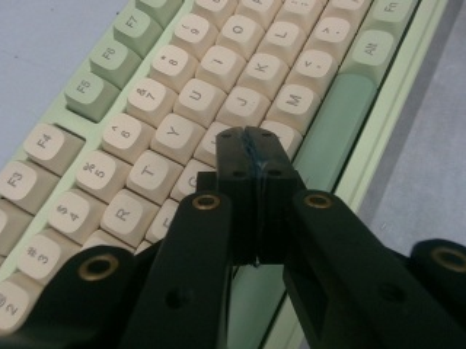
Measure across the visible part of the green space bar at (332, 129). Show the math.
True size ~ 1.7 cm
Opposite edges: (314, 122), (355, 140)
Size in the image = sqrt((355 - 314)**2 + (140 - 122)**2) = 45 px
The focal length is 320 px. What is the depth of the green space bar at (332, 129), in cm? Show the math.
Depth = focal length * true size / size in the image = 320 * 1.7 / 45 = 12.1 cm
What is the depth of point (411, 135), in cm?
14.4
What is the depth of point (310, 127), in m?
0.127
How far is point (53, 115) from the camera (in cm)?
14.3
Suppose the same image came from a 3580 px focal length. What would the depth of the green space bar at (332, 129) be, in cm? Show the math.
Depth = focal length * true size / size in the image = 3580 * 1.7 / 45 = 135.2 cm
